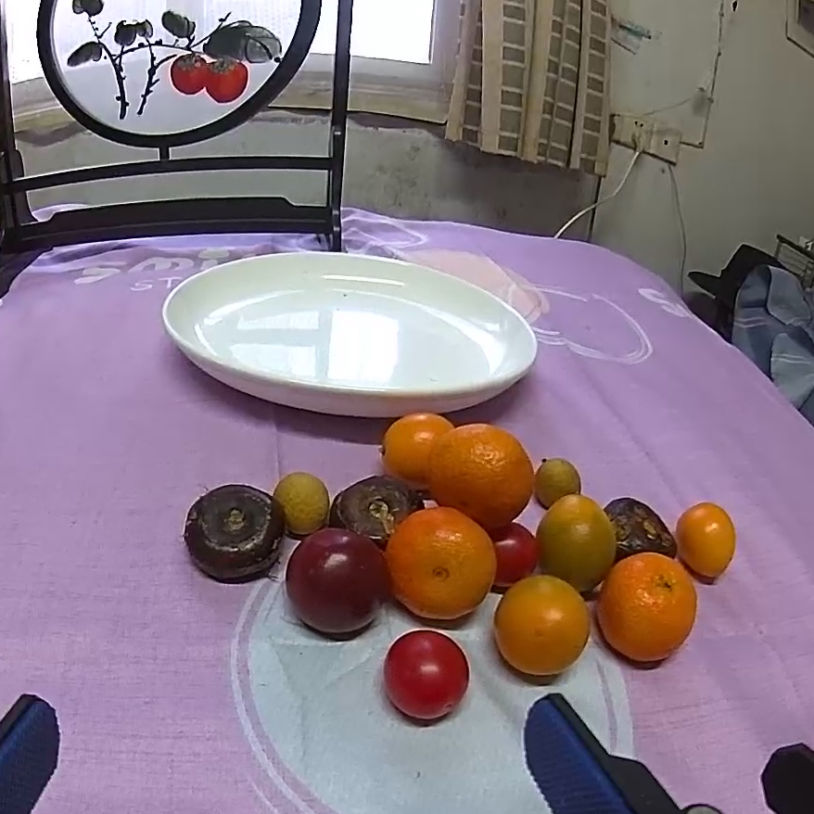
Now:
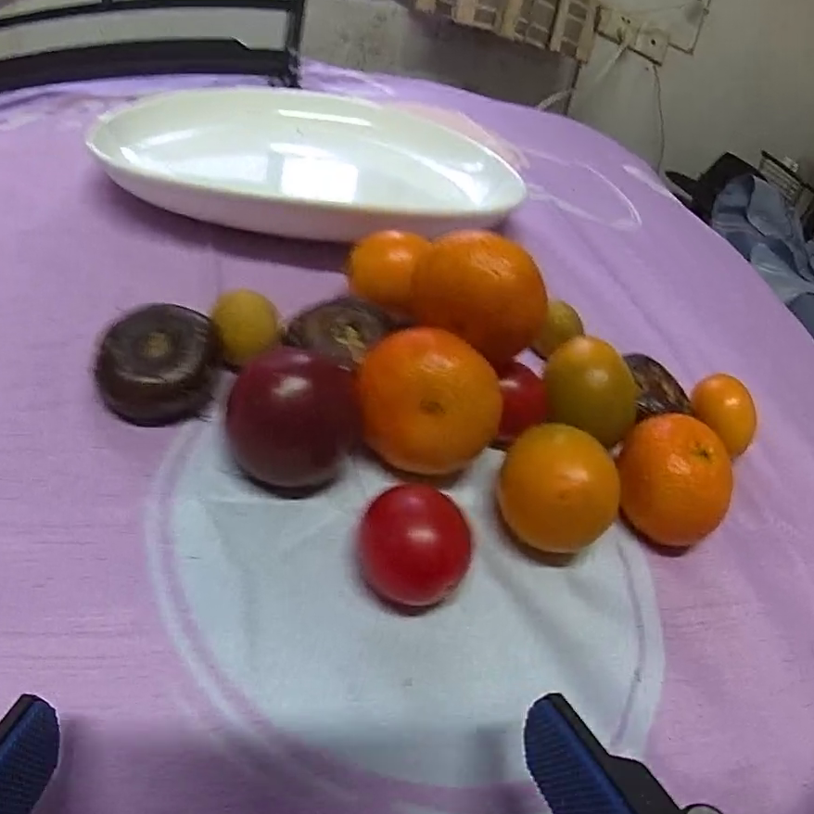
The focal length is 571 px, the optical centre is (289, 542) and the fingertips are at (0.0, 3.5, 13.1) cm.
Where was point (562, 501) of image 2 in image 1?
[538, 637]
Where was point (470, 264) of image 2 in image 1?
[469, 457]
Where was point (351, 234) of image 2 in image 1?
[387, 412]
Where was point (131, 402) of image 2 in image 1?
[216, 565]
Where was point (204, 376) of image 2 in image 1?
[272, 547]
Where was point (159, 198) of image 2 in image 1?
[228, 380]
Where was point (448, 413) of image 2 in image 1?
[452, 575]
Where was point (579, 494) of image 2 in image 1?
[552, 632]
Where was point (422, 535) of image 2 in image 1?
[430, 669]
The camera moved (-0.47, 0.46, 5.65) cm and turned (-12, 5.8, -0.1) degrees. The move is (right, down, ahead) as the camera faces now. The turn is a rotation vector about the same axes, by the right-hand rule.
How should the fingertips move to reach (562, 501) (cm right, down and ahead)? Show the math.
In image 1: (538, 637)
Lens distortion: large, but it has little effect on this depth
Without the rotation = (538, 637) rotated by (12, -5.8, 0.1) degrees = (469, 516)
Parallax in x = 469 - 562 = -93 px
Pixels from centre = 469 - 289 = 180 px
Depth = (focal length × move right - pixels from centre × move ahead) / parallax = (571 × (-0.47) - 180 × 5.65) / (-93) = (-268.37 - 1017) / (-93) = -1285.37 / (-93) = 13.8 cm
Right of the camera ≈ 7.1 cm
Down from the camera ≈ -1.1 cm
From the fingertips = (right, down, depth) - fingertips = (7.1, -1.1, 13.8) - (0.0, 3.5, 13.1) = (7.1, -4.6, 0.7) cm
Between the fingers? no
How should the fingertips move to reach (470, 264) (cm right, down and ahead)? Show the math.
In image 1: (469, 457)
Lens distortion: too large to triangulate
Estimated depth ≈ 14.6 cm
Right of the camera ≈ 5.2 cm
Down from the camera ≈ -8.1 cm
From the fingertips = (right, down, depth) - fingertips = (5.2, -8.1, 14.6) - (0.0, 3.5, 13.1) = (5.2, -11.6, 1.5) cm
Between the fingers? no
